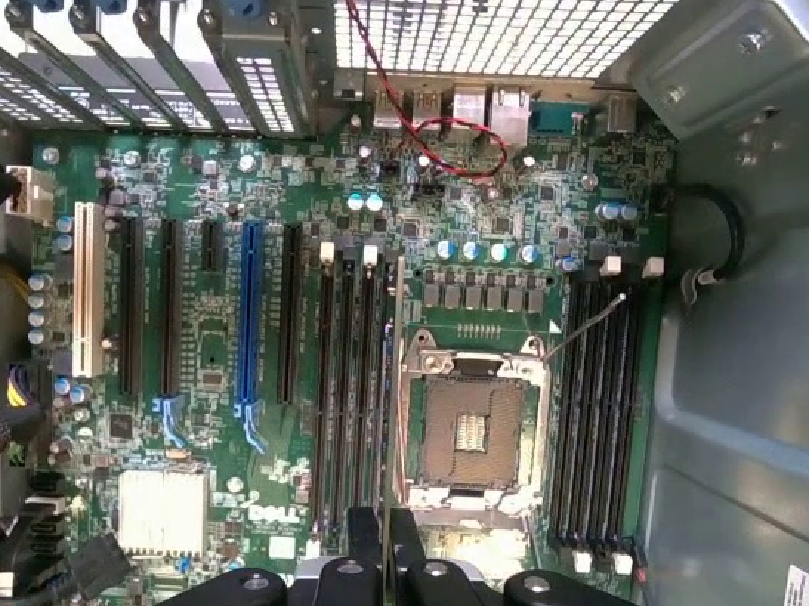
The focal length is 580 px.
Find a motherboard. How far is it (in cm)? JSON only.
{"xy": [287, 333], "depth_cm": 29.1}
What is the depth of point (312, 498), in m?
0.302
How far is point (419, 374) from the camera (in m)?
0.296
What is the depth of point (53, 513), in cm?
30.1
